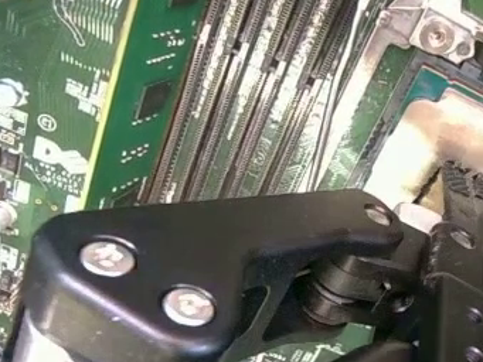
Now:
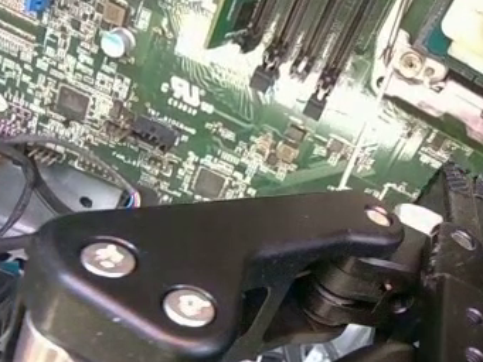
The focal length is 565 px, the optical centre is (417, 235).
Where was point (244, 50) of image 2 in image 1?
hidden
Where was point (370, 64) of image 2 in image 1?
hidden
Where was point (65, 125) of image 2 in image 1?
out of view
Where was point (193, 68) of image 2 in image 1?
hidden
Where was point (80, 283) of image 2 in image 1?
on the gripper
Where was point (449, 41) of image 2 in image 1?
hidden
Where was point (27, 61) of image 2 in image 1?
out of view
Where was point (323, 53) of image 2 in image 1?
hidden
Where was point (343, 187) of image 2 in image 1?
hidden
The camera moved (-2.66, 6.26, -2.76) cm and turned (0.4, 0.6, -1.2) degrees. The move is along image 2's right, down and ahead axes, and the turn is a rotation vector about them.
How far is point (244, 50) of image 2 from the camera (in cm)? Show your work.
In image 1: hidden, so can't triangulate
Estimated depth ≈ 19.5 cm
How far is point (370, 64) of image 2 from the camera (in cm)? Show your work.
In image 1: hidden, so can't triangulate
Estimated depth ≈ 20.7 cm
